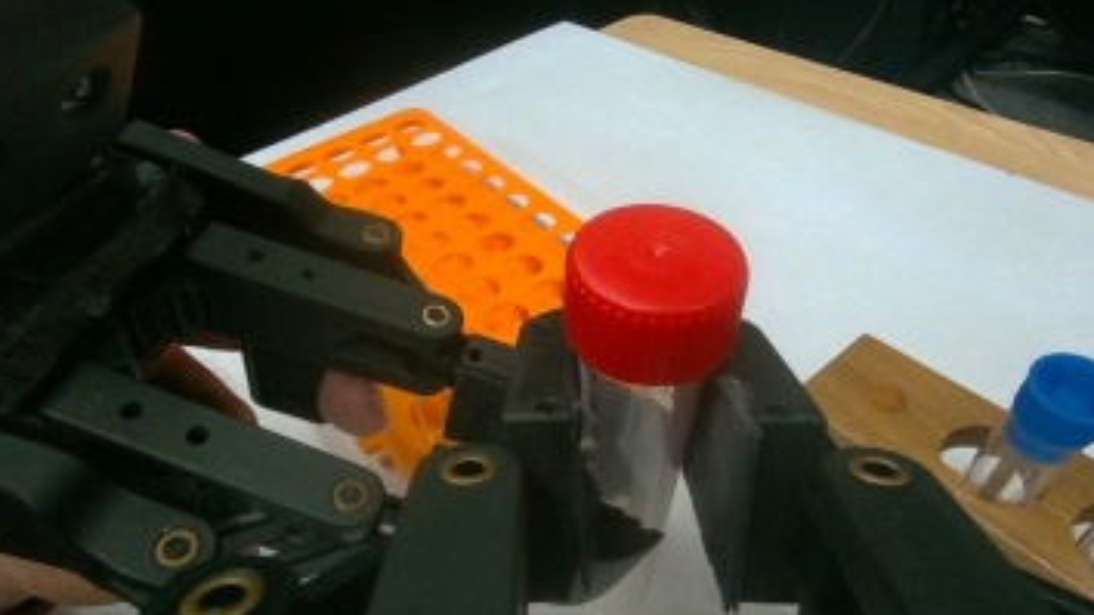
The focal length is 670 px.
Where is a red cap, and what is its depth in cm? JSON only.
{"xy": [656, 276], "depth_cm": 7.5}
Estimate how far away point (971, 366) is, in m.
0.284
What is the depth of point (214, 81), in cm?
96.6
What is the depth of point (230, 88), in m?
0.983
